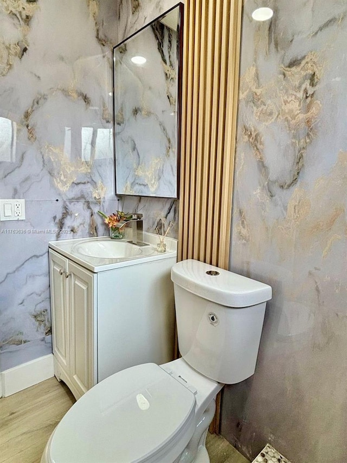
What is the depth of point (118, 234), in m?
1.897
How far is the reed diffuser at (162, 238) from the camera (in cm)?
162.8
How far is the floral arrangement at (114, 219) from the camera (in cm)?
187.7
